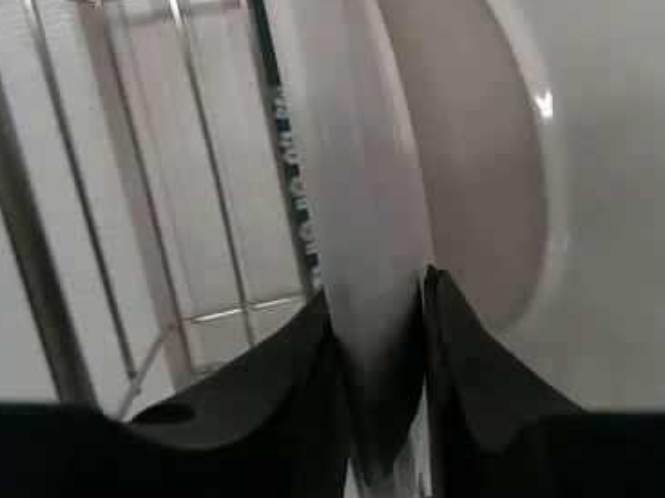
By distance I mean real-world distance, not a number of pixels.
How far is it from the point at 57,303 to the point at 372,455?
4.40 inches

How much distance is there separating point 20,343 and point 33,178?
0.249ft

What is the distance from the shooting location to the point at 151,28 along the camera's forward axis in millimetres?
304

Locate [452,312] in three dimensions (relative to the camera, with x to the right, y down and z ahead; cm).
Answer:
(2.0, 1.0, 11.5)

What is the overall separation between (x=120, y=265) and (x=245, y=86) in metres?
0.100

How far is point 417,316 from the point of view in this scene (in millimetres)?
134

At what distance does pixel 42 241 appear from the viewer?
0.623ft

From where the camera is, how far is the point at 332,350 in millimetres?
103

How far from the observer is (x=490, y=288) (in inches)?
6.87

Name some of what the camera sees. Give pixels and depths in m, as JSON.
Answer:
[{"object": "upright green-rimmed white plate", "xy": [318, 162], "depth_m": 0.103}]

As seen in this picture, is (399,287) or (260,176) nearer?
(399,287)

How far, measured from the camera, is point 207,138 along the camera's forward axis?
1.031 feet

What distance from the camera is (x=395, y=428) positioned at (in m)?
0.123

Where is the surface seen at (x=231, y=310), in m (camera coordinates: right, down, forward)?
(-0.046, 0.028, 0.337)

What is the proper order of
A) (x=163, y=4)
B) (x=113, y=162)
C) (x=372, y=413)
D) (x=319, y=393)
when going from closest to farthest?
(x=319, y=393)
(x=372, y=413)
(x=163, y=4)
(x=113, y=162)

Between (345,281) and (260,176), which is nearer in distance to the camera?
(345,281)

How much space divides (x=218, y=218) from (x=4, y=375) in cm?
12.2

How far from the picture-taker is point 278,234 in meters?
0.325
